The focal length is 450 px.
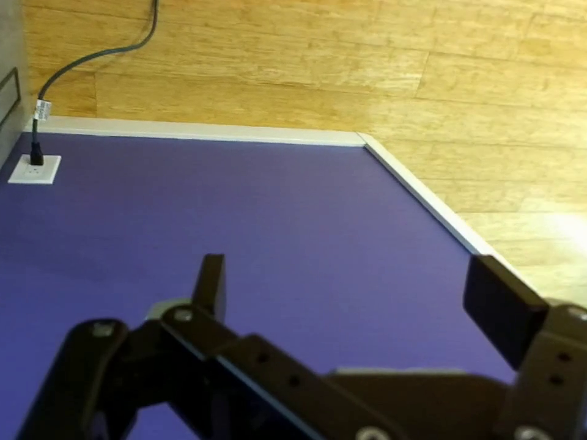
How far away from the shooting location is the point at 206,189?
0.89 metres

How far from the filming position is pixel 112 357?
0.315ft

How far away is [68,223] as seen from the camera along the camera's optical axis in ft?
2.34

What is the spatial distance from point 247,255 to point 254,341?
2.072 feet

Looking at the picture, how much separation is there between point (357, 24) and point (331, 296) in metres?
0.76

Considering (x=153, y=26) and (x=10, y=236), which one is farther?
(x=153, y=26)

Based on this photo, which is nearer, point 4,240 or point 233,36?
point 4,240

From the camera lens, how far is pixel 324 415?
74mm

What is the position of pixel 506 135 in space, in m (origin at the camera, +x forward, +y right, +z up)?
(1.481, 0.675, 0.268)

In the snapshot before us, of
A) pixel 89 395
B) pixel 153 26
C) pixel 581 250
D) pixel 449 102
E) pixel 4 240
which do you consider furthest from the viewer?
pixel 581 250

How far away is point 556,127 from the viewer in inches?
59.69

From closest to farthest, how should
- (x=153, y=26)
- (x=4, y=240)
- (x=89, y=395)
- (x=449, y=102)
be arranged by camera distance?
(x=89, y=395) < (x=4, y=240) < (x=153, y=26) < (x=449, y=102)

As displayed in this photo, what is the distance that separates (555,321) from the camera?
0.12 metres

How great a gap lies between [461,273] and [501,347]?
0.70 meters

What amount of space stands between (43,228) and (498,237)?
1.58 meters

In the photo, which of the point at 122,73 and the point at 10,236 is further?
the point at 122,73

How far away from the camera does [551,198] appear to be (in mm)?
1713

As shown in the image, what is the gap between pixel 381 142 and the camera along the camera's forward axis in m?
1.35

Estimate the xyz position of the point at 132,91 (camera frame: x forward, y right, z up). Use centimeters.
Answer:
(106.5, -39.1, 31.1)

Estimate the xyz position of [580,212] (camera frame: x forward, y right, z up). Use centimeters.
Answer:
(179.8, 109.3, 2.9)

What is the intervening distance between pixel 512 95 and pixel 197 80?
940 millimetres

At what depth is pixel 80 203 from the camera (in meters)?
0.77

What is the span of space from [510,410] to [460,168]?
1528 mm
